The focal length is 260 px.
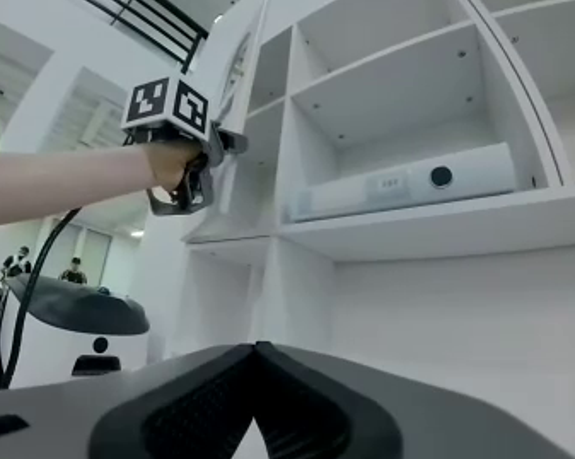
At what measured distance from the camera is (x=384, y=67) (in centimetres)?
43.1

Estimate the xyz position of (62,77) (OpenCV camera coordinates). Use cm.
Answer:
(-130.7, -90.2, 104.2)

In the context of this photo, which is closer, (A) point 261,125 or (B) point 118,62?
(A) point 261,125

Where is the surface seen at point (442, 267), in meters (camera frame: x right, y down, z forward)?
(0.299, 0.073, 0.467)

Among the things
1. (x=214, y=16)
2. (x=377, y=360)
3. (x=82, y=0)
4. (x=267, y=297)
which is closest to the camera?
(x=267, y=297)

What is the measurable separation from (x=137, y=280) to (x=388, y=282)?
1.279 meters

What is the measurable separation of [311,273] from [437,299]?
247 mm

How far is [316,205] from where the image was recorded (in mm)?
400

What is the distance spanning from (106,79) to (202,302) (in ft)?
5.599

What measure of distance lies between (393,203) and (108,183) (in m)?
0.339

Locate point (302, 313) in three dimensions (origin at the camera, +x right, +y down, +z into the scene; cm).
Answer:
(3.0, 15.7, 47.8)

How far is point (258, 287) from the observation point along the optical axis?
0.718 metres

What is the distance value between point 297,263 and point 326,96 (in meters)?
0.357

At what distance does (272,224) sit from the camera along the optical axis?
44.0 cm

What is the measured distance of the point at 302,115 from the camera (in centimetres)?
56.0

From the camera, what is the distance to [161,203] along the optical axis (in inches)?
12.44

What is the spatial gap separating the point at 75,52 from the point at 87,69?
14.7 centimetres

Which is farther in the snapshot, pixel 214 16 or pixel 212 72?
pixel 214 16

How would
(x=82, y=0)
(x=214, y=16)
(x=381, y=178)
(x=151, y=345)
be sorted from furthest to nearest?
(x=214, y=16) > (x=82, y=0) > (x=151, y=345) > (x=381, y=178)

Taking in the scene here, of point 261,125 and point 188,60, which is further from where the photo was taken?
point 188,60

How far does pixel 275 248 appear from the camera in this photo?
435 mm

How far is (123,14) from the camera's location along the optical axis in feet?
5.270

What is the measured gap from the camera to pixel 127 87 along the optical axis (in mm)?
1437
